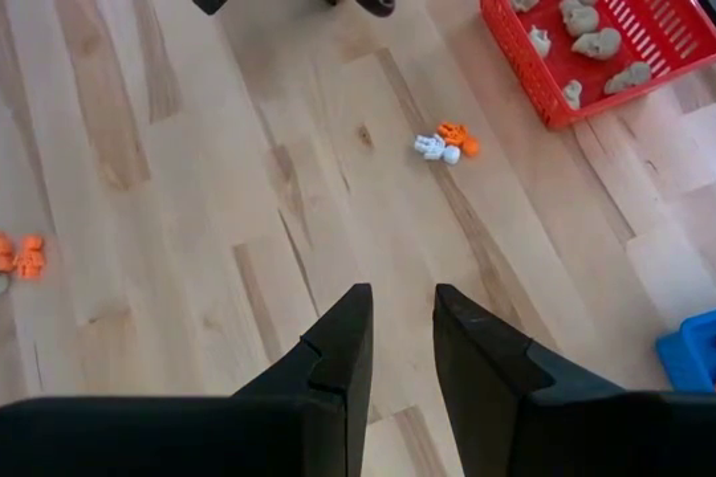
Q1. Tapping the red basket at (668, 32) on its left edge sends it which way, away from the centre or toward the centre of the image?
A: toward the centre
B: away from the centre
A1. B

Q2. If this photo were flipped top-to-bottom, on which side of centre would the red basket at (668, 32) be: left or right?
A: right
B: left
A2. A

